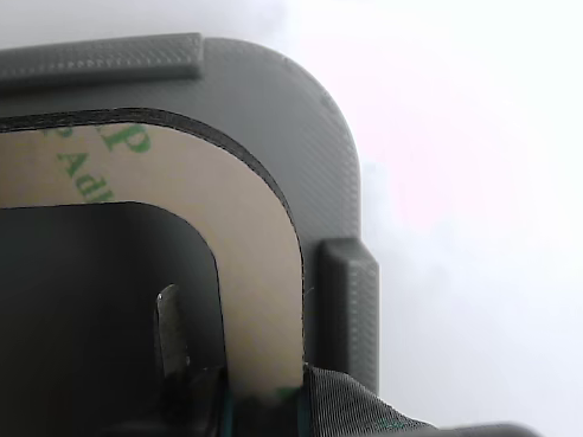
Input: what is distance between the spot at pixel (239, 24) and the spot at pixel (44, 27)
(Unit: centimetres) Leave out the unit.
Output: 5.6
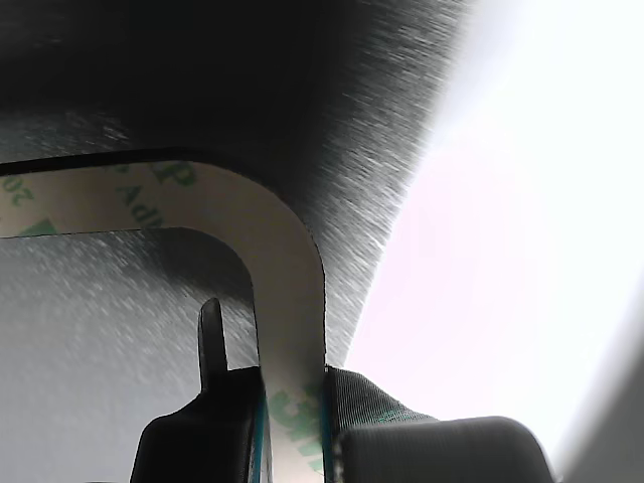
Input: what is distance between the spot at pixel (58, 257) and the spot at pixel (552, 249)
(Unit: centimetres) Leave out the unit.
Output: 10.6
